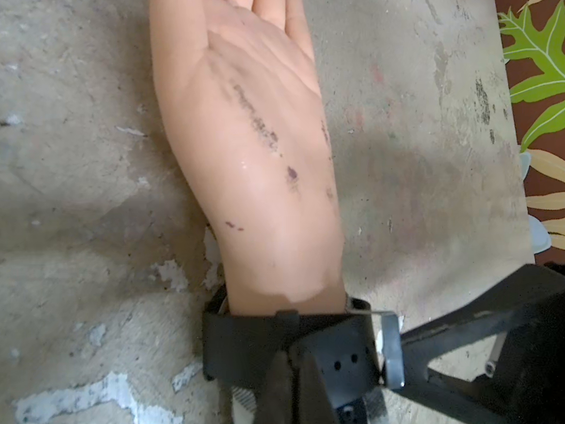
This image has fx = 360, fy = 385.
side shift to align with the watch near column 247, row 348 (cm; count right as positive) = -1.6
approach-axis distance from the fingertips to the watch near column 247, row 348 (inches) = 0.7
